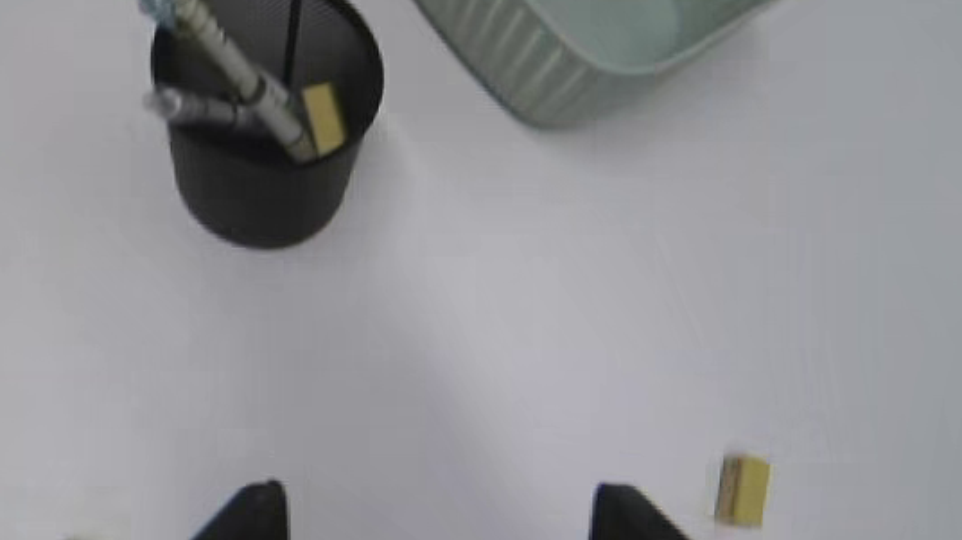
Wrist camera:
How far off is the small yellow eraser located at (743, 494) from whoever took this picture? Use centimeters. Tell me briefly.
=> I'd say 41.3 cm.
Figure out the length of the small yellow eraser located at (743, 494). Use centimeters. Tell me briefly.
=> Approximately 3.2 cm.
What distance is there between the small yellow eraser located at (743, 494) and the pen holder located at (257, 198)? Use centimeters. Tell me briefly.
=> 26.0 cm or so.
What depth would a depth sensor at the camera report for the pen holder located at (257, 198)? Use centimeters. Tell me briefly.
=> 34.3 cm or so.
